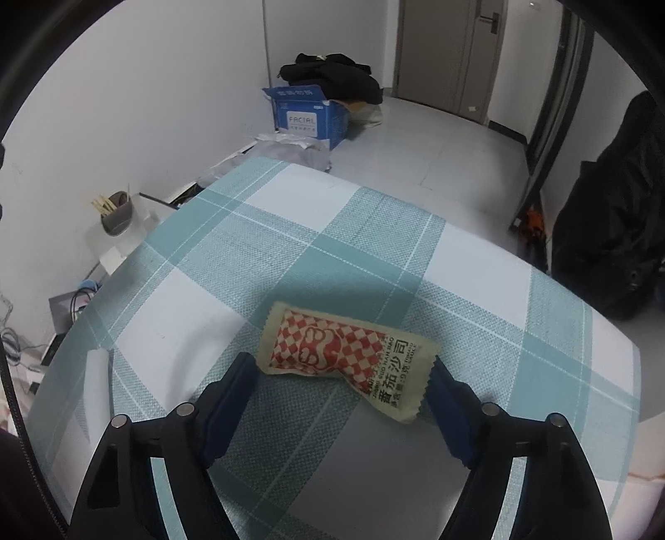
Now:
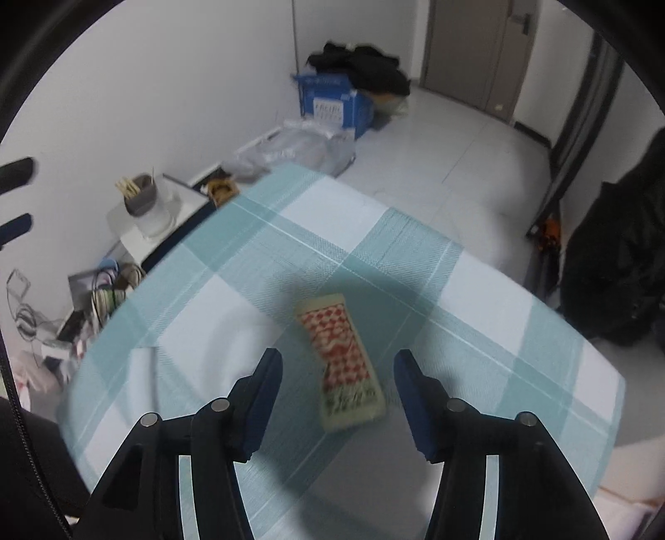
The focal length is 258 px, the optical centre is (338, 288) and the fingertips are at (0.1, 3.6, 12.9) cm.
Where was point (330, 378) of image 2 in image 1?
[304, 368]
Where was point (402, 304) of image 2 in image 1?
[383, 281]
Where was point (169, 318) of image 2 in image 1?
[127, 317]
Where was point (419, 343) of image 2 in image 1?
[409, 322]
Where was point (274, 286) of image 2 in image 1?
[237, 273]
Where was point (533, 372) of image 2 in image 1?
[544, 347]
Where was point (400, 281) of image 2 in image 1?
[378, 256]
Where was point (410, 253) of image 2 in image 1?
[388, 228]
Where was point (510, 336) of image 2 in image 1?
[514, 309]
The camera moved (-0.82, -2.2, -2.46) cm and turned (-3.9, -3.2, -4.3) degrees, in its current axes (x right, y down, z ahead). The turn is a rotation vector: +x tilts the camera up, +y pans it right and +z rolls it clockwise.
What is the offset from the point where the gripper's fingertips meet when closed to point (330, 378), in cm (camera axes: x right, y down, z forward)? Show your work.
In image 1: (304, 368)
Lens distortion: small
With the camera's turn undone = (304, 368) rotated by (3.9, 3.2, 4.3) degrees = (314, 347)
Disparity in y = 347 − 378 = -31 px
Pixels from centre = 347 − 288 = 59 px
Depth = (focal length × move down − pixels from centre × move ahead) / disparity = (258 × (-2.2) − 59 × (-2.46)) / (-31) = (-567.6 − (-145.14)) / (-31) = -422.46 / (-31) = 13.6 cm
Right of the camera ≈ -0.5 cm
Down from the camera ≈ 4.9 cm
Offset = (right, down, depth) − fingertips = (-0.5, 4.9, 13.6) − (0.1, 3.6, 12.9) = (-0.6, 1.3, 0.7) cm
Would closing now pinch that exact spot? maybe
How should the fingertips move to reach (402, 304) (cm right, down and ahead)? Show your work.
In image 1: (383, 281)
Lens distortion: small
With the camera's turn undone = (383, 281) rotated by (3.9, 3.2, 4.3) degrees = (399, 267)
Disparity in y = 267 − 304 = -37 px
Pixels from centre = 267 − 288 = -21 px
Depth = (focal length × move down − pixels from centre × move ahead) / disparity = (258 × (-2.2) − (-21) × (-2.46)) / (-37) = (-567.6 − 51.66) / (-37) = -619.26 / (-37) = 16.7 cm
Right of the camera = (x − centre x) × depth / focal length = (402 − 338) × 16.7 / 258 = 4.1 cm
Down from the camera = (y − centre y) × depth / focal length = (304 − 288) × 16.7 / 258 = 1.0 cm
Offset = (right, down, depth) − fingertips = (4.1, 1.0, 16.7) − (0.1, 3.6, 12.9) = (4.0, -2.6, 3.8) cm
Would closing now pinch that exact spot? no
